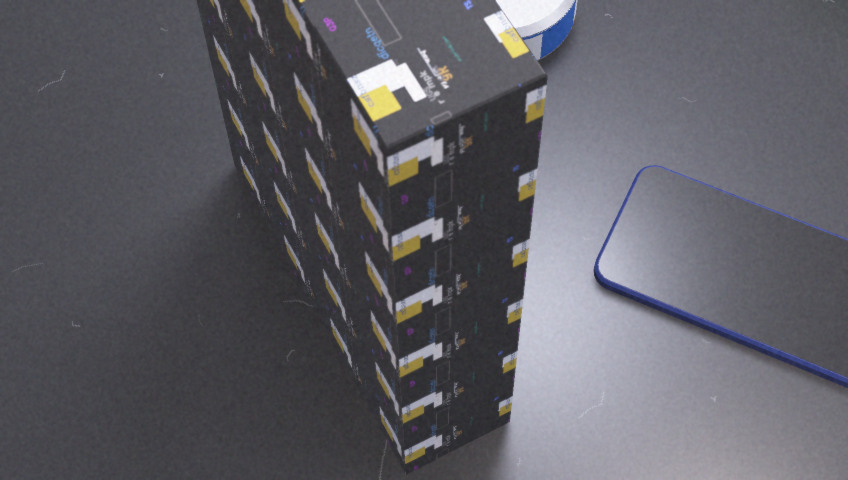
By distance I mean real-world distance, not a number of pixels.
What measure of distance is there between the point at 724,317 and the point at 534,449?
0.117 meters

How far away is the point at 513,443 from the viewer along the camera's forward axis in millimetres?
737

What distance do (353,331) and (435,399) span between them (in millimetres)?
50

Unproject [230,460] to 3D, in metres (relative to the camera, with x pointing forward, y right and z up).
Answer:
(0.734, -0.093, -0.106)

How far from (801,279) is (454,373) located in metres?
0.214

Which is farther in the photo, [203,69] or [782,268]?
[203,69]

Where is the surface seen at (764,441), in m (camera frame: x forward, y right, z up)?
(0.736, 0.164, -0.097)

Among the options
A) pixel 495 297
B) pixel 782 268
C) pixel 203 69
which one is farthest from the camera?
pixel 203 69

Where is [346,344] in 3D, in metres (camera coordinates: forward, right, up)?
(0.722, -0.037, -0.049)

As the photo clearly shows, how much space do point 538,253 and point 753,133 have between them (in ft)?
0.452

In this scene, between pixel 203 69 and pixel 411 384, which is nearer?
pixel 411 384

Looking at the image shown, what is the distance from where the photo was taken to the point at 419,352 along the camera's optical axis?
614 mm

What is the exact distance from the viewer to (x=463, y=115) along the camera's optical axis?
47.5cm

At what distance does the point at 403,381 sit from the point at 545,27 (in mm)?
261

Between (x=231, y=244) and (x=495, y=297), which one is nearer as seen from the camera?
(x=495, y=297)

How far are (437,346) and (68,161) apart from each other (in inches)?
11.39

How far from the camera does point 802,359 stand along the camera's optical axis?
748 mm

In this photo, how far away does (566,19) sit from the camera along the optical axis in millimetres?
826

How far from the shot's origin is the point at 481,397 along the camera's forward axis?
27.28 inches

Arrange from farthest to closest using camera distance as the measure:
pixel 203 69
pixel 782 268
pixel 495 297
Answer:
pixel 203 69 > pixel 782 268 > pixel 495 297

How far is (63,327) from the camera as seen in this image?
2.521ft

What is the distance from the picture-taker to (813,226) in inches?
30.81

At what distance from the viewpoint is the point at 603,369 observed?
755 mm
